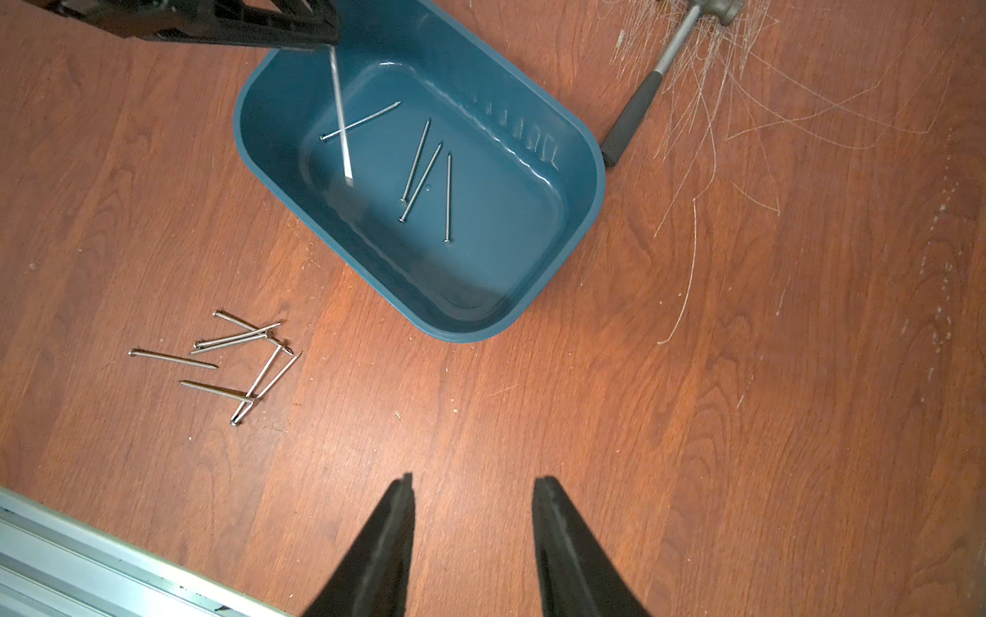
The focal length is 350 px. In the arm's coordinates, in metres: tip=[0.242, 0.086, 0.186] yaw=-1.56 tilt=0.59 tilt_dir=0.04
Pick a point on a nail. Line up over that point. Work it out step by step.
Nail: at (135, 352)
Going straight down, the gripper lands at: (487, 405)
Gap right in the image ≈ -0.289 m
Gap up in the image ≈ 0.036 m
Image right, in the arm's axes = (cos(yaw), sin(yaw)) = (cos(-1.56), sin(-1.56)) = (0.011, -1.000)
Image up, in the arm's axes = (-sin(yaw), cos(yaw)) = (1.000, 0.011)
Move = gap right * image right + gap up * image up = -0.289 * (0.011, -1.000) + 0.036 * (1.000, 0.011) = (0.033, 0.289) m
New position = tip + move = (0.242, 0.086) + (0.033, 0.289) = (0.275, 0.375) m
Length of the move = sqrt(0.033^2 + 0.289^2) = 0.291 m
Lined up to begin with (within 0.02 m)? 0.291 >= 0.02, so no
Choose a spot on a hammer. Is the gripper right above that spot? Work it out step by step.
Hammer: at (624, 123)
Going straight down, the gripper lands at: (487, 405)
Gap right in the image ≈ 0.109 m
Gap up in the image ≈ 0.208 m
Image right, in the arm's axes = (cos(yaw), sin(yaw)) = (cos(-1.56), sin(-1.56)) = (0.011, -1.000)
Image up, in the arm's axes = (-sin(yaw), cos(yaw)) = (1.000, 0.011)
Move = gap right * image right + gap up * image up = 0.109 * (0.011, -1.000) + 0.208 * (1.000, 0.011) = (0.209, -0.107) m
New position = tip + move = (0.242, 0.086) + (0.209, -0.107) = (0.451, -0.021) m
Length of the move = sqrt(0.209^2 + (-0.107)^2) = 0.235 m
Lined up (within 0.02 m)? 0.235 >= 0.02, so no
